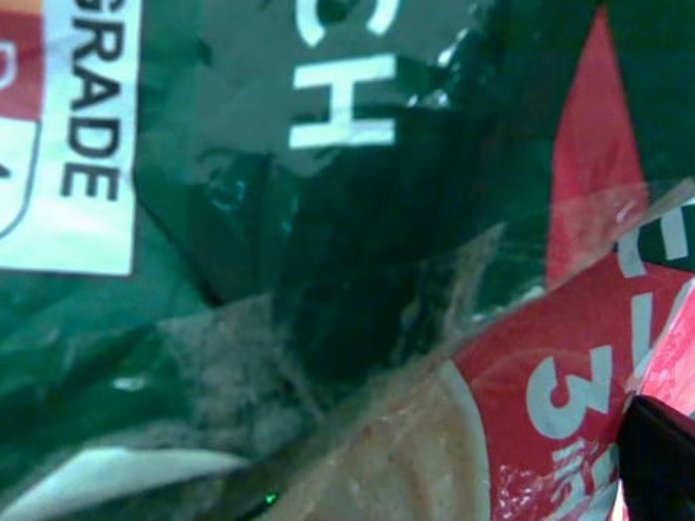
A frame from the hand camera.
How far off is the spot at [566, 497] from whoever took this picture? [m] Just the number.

0.080

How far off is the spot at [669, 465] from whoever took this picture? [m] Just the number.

0.076

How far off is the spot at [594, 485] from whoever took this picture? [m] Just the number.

0.082

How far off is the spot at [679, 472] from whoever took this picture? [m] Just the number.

0.074

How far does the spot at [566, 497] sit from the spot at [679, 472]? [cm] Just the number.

1.7

